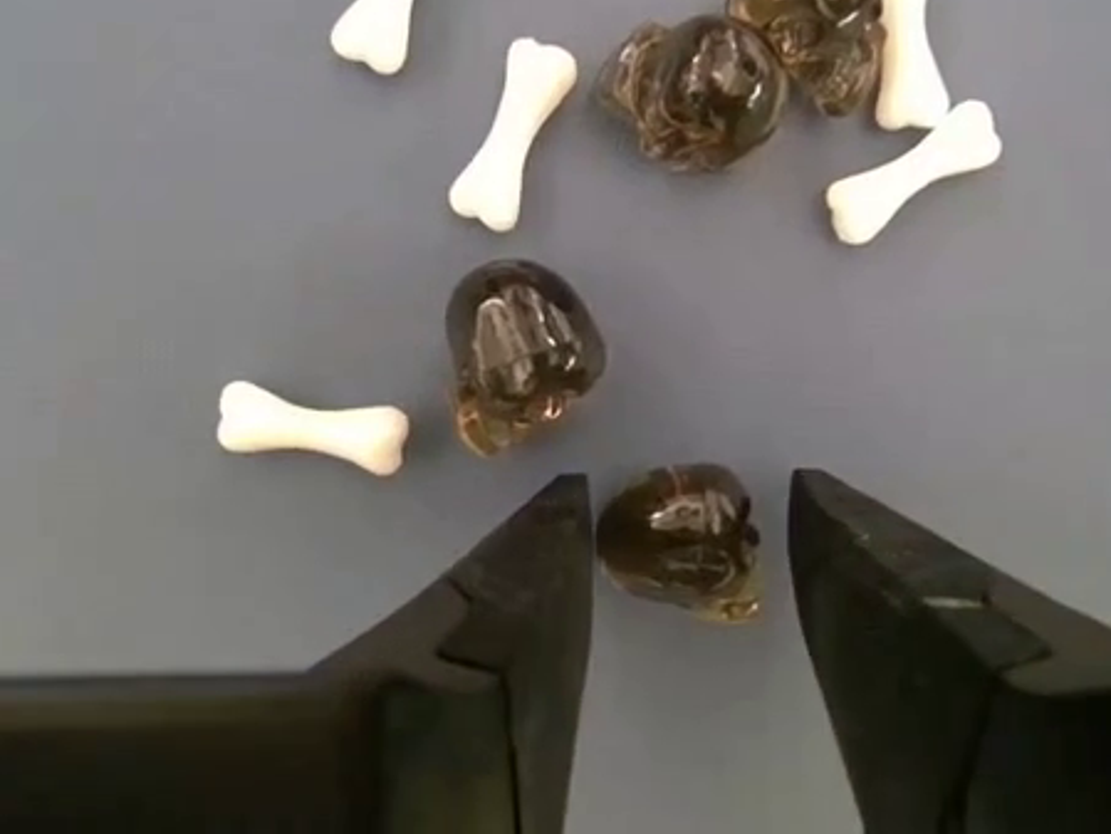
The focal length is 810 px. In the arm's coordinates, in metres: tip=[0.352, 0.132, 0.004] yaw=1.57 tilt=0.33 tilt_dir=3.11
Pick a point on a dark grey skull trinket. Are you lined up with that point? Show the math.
Dark grey skull trinket: pixel (679, 543)
Where the gripper would land: (685, 527)
Gap right in the image: about -0.002 m
Gap up in the image: about 0.000 m
Image right, in the arm's axes = (cos(yaw), sin(yaw)) = (cos(1.57), sin(1.57)) = (0.001, 1.000)
Image up, in the arm's axes = (-sin(yaw), cos(yaw)) = (-1.000, 0.001)
Move = gap right * image right + gap up * image up = -0.002 * (0.001, 1.000) + 0.000 * (-1.000, 0.001) = (0.000, -0.002) m
New position = tip + move = (0.352, 0.132) + (0.000, -0.002) = (0.352, 0.130) m
Distance to move = sqrt(0.000^2 + (-0.002)^2) = 0.002 m
Lined up (within 0.02 m)? 0.002 < 0.02, so yes
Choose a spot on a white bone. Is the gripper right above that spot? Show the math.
White bone: pixel (313, 429)
Where the gripper would land: (685, 527)
Gap right in the image: about -0.050 m
Gap up in the image: about 0.013 m
Image right, in the arm's axes = (cos(yaw), sin(yaw)) = (cos(1.57), sin(1.57)) = (0.001, 1.000)
Image up, in the arm's axes = (-sin(yaw), cos(yaw)) = (-1.000, 0.001)
Move = gap right * image right + gap up * image up = -0.050 * (0.001, 1.000) + 0.013 * (-1.000, 0.001) = (-0.013, -0.050) m
New position = tip + move = (0.352, 0.132) + (-0.013, -0.050) = (0.339, 0.082) m
Distance to move = sqrt((-0.013)^2 + (-0.050)^2) = 0.052 m
Lined up (within 0.02 m)? 0.052 >= 0.02, so no
